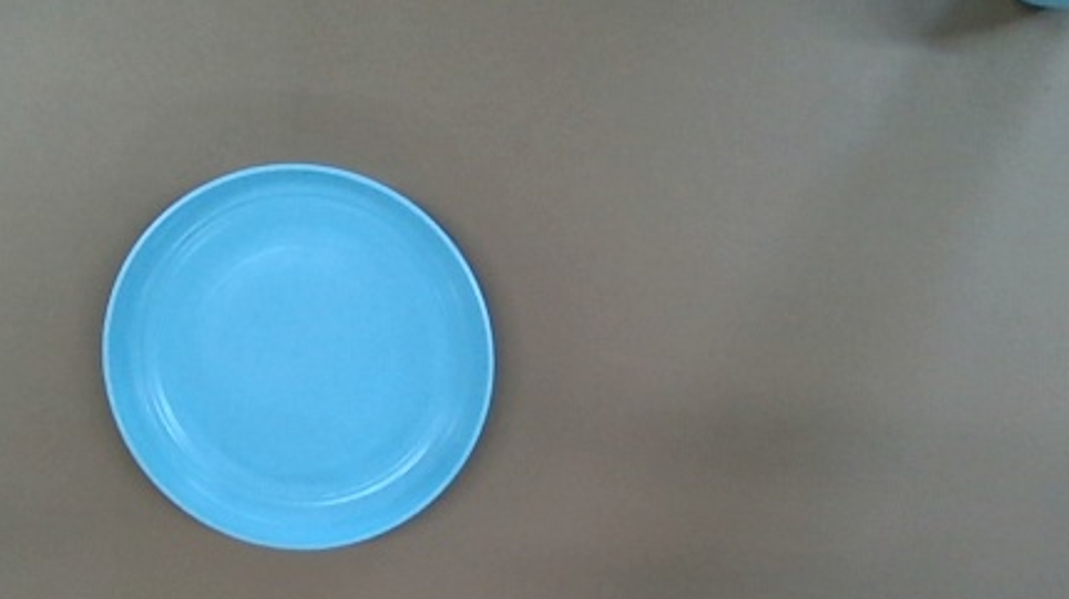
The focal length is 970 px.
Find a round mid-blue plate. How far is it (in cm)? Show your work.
Position in the image: (297, 346)
Endpoints: (105, 356), (493, 356)
Size in pixels = 493 - 105 = 388 px
Physical size ≈ 20.0 cm
Depth = focal length × physical size / size in pixels = 970 × 20.0 / 388 = 50.0 cm
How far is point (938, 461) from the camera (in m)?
0.526
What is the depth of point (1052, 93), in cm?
47.8
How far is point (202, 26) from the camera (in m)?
0.473
